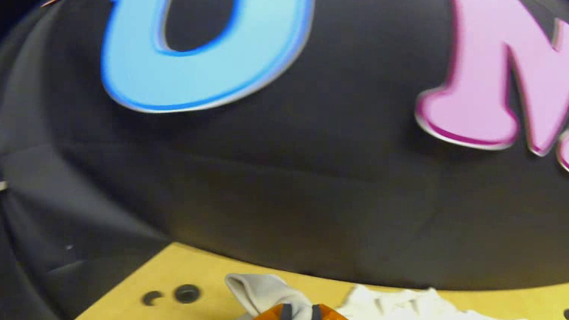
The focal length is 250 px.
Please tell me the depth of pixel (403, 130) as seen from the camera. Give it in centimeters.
20.1
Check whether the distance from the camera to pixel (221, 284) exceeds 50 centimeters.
No
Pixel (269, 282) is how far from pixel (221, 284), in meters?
0.284
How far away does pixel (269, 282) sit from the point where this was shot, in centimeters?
14.7
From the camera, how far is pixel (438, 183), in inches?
8.2
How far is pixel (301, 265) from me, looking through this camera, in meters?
0.353
